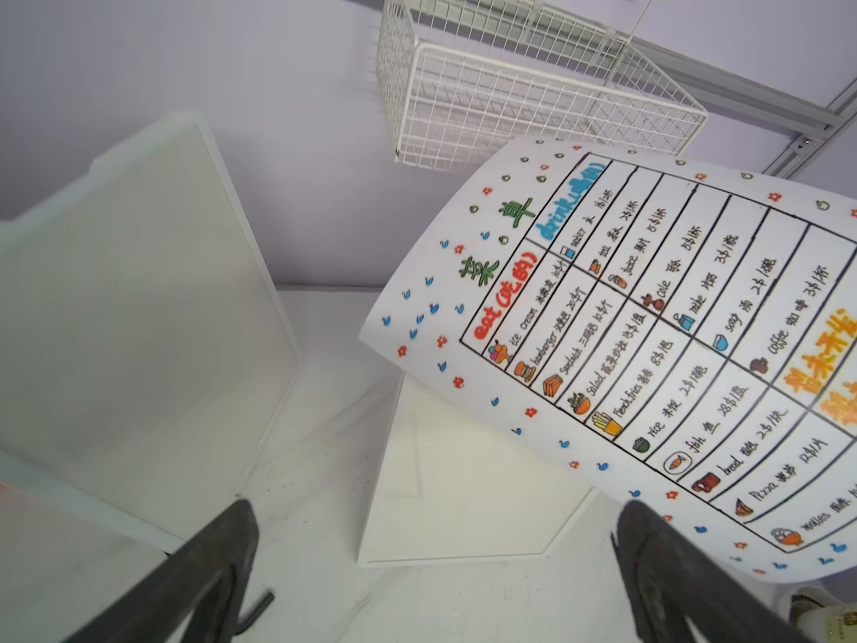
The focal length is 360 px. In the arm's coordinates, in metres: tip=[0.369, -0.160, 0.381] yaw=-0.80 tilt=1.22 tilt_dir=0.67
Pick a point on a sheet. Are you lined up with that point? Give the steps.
Sheet: at (696, 324)
Going straight down, the gripper lands at: (344, 627)
Gap right in the picture ≈ 0.130 m
Gap up in the picture ≈ 0.091 m
Picture right, in the arm's axes = (cos(yaw), sin(yaw)) = (cos(-0.80), sin(-0.80)) = (0.697, -0.717)
Picture up, in the arm's axes = (-sin(yaw), cos(yaw)) = (0.717, 0.697)
Move = gap right · picture right + gap up · picture up = 0.130 · (0.697, -0.717) + 0.091 · (0.717, 0.697) = (0.156, -0.030) m
Target = tip + move = (0.369, -0.160) + (0.156, -0.030) = (0.525, -0.190) m
Distance to move = √(0.156² + (-0.030)²) = 0.159 m
Lined up (within 0.02 m)? 0.159 ≥ 0.02, so no
